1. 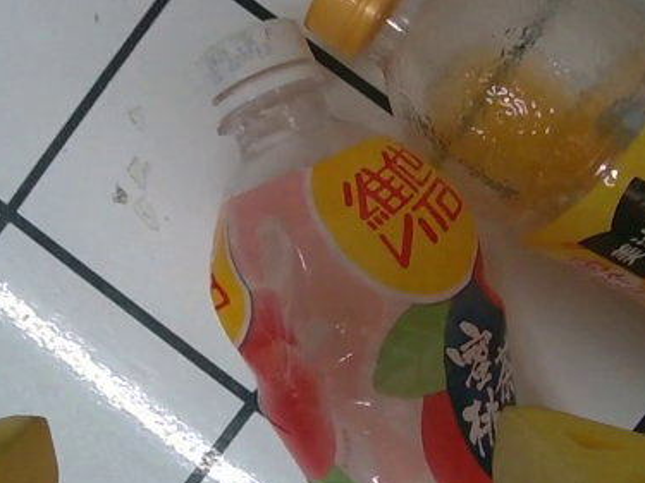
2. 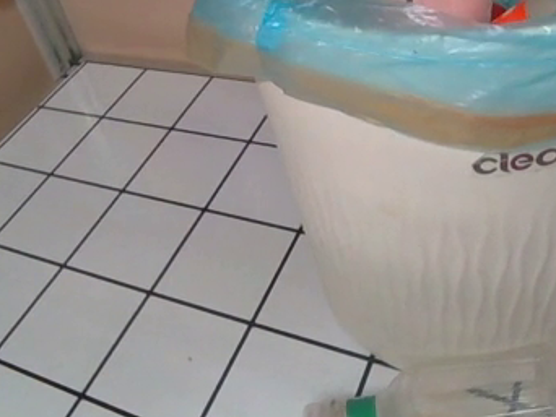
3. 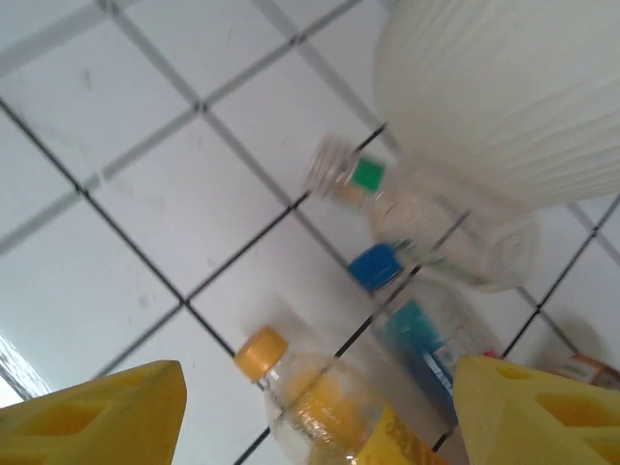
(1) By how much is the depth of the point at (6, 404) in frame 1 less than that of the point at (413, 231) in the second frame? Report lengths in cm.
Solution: 11.8 cm
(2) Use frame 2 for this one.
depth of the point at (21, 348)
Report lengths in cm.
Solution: 54.6 cm
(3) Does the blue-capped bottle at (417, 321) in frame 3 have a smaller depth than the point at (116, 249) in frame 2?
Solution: yes
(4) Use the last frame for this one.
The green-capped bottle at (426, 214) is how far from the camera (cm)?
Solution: 30.9 cm
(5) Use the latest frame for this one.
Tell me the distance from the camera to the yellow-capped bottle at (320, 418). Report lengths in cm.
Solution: 21.1 cm
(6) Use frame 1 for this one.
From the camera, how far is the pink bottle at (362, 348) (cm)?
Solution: 15.3 cm
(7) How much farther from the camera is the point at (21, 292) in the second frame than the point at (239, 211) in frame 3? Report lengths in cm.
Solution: 31.5 cm
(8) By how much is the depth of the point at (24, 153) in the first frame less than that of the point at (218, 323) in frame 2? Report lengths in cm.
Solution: 31.9 cm
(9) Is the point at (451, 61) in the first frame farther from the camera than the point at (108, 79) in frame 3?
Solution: no
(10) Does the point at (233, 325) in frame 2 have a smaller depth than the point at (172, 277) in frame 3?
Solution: no
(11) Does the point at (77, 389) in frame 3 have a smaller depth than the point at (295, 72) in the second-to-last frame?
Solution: yes
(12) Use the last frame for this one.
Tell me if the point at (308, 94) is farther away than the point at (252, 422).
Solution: yes
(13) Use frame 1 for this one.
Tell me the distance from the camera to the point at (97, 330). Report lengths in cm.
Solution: 21.4 cm
